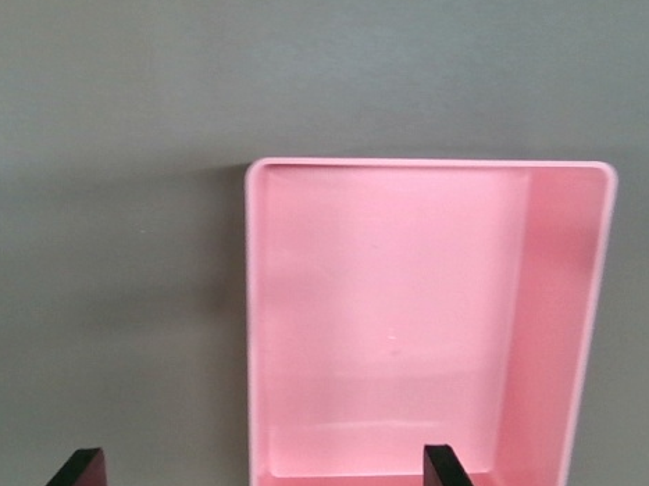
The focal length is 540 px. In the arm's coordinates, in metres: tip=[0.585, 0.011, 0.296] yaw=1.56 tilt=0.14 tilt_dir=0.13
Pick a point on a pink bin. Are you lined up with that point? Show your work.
Pink bin: at (562, 340)
Where the gripper would land: (276, 241)
Offset right in the picture ≈ 0.218 m
Offset up in the picture ≈ -0.068 m
Picture right, in the arm's axes = (cos(yaw), sin(yaw)) = (cos(1.56), sin(1.56)) = (0.011, 1.000)
Picture up, in the arm's axes = (-sin(yaw), cos(yaw)) = (-1.000, 0.011)
Move = offset right * picture right + offset up * picture up = 0.218 * (0.011, 1.000) + (-0.068) * (-1.000, 0.011) = (0.070, 0.217) m
Target = tip + move = (0.585, 0.011) + (0.070, 0.217) = (0.655, 0.228) m
Distance to move = sqrt(0.070^2 + 0.217^2) = 0.228 m
Lined up (within 0.02 m)? 0.228 >= 0.02, so no
